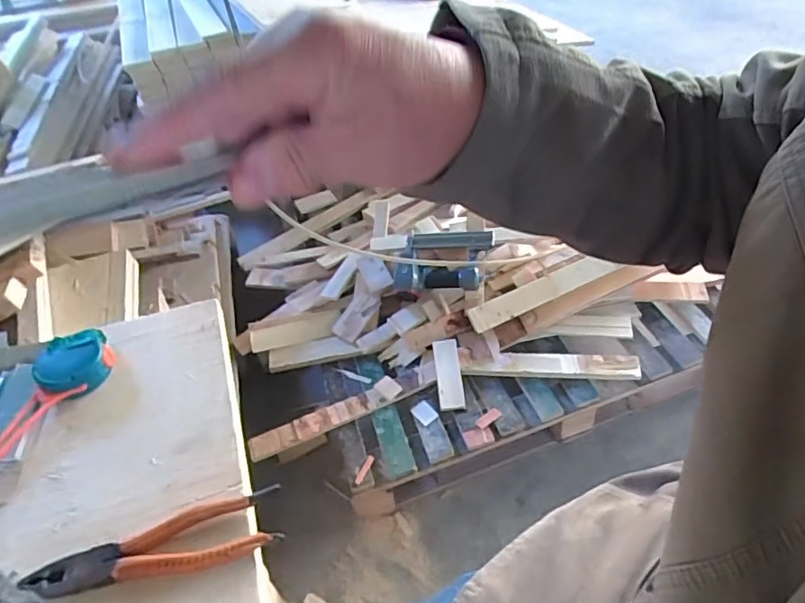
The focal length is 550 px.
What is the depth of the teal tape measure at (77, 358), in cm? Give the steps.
Edge pixels: (32, 364), (113, 364)
True span across the view ≈ 8.4 cm
Span in the image = 113 - 32 = 81 px
Depth = focal length · true span / span in the image = 550 · 8.4 / 81 = 57.0 cm
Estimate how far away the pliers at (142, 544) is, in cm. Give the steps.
Edge pixels: (37, 595), (279, 534)
True span across the view ≈ 20.4 cm
Span in the image = √((279 - 37)² + (595 - 534)²) = 250 px
Depth = focal length · true span / span in the image = 550 · 20.4 / 250 = 44.9 cm
